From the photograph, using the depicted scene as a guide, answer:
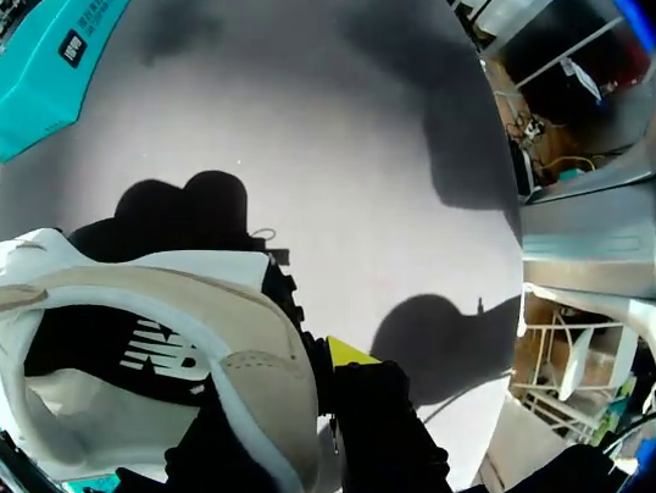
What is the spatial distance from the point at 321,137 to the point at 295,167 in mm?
45

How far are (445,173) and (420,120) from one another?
0.238 ft

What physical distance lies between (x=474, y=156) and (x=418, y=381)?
293 mm

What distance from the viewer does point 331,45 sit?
261 mm

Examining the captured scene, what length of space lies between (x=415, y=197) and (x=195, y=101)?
10.88 inches

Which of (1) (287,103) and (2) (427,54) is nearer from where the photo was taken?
(1) (287,103)

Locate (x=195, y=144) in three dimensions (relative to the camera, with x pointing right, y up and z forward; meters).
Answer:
(-0.142, 0.111, 0.238)

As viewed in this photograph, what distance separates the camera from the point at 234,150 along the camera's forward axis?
0.245 m

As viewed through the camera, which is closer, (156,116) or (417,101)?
(156,116)

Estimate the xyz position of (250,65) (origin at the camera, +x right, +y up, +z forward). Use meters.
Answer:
(-0.090, 0.220, 0.247)

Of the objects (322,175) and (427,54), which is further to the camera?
(427,54)

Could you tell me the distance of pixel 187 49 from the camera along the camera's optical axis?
9.19 inches

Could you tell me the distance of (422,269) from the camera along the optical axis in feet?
0.897

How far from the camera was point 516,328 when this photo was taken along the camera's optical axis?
0.981 feet

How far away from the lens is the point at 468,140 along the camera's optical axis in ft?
0.939

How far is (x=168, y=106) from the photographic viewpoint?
23.2cm

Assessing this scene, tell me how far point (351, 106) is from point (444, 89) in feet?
0.488

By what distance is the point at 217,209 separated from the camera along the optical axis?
0.239 metres

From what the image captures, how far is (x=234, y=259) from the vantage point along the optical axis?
12.5 centimetres

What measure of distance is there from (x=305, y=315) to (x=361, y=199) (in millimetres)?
132

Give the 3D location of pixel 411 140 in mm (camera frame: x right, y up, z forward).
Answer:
(100, 122, 273)
